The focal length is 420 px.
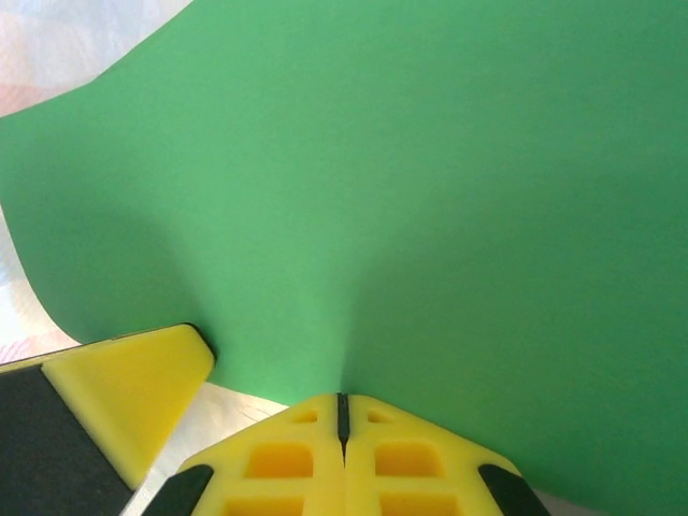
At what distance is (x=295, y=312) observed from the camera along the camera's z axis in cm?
9.7

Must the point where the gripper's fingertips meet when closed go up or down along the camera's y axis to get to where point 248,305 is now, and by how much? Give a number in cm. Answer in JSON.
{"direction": "up", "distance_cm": 2.3}

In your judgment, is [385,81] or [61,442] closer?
[385,81]

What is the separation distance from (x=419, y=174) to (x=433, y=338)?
0.094 feet

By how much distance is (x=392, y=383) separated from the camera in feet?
0.275

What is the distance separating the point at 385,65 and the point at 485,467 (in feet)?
0.211

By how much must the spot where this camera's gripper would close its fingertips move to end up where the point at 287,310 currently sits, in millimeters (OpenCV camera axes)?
(-13, -23, 6)

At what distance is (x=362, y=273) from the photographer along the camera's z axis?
0.269ft

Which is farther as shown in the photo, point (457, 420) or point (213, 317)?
point (213, 317)

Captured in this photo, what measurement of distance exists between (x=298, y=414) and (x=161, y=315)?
0.075 meters

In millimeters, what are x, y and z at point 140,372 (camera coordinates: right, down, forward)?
(-49, 28, 104)

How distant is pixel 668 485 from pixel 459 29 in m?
0.070

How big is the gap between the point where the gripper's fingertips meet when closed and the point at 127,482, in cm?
5.1

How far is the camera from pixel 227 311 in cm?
11.3

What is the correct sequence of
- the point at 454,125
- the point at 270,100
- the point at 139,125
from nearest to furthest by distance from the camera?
1. the point at 454,125
2. the point at 270,100
3. the point at 139,125

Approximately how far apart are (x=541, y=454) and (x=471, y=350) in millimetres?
19

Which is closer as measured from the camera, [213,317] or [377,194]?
[377,194]

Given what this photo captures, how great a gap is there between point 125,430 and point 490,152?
0.095 meters

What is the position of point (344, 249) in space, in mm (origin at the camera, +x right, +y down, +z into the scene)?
(1, -2, 83)

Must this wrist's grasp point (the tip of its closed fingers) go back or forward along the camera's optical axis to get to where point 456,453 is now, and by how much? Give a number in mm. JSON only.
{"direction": "back", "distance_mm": 27}

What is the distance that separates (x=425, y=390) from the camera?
3.11 inches

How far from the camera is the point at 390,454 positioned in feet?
0.233

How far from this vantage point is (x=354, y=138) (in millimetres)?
76

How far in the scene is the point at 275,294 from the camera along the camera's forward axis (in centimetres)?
10.0

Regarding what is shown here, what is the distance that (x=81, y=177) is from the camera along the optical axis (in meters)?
0.143

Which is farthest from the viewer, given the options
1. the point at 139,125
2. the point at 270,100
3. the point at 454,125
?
the point at 139,125

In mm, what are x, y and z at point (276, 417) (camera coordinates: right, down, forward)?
(-12, 30, 79)
